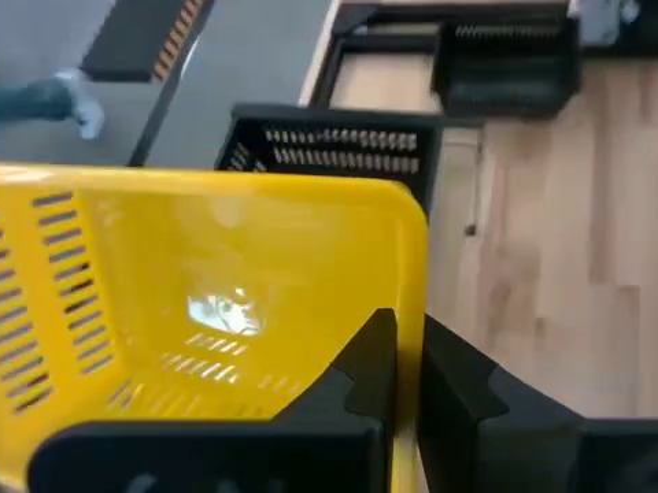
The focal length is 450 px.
[INFO] camera depth of the tilted yellow basket at pixel 178,301: 185 mm
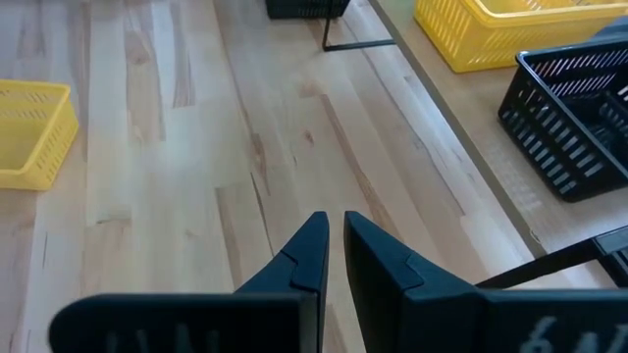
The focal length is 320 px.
[INFO] camera depth of the spot at 504,163: 237 mm
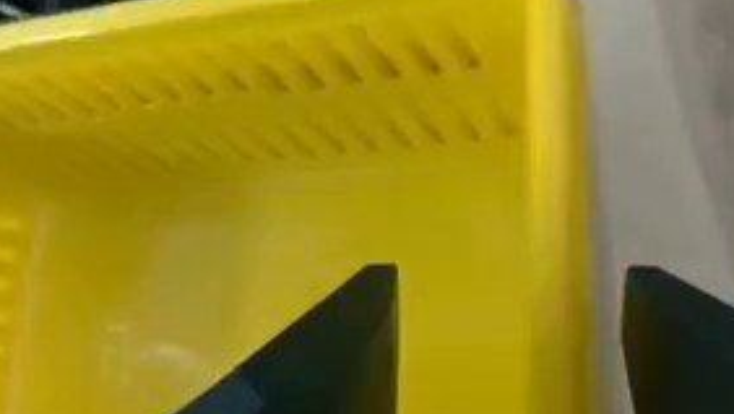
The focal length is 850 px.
[INFO] camera depth of the yellow basket at pixel 118,199: 217 mm
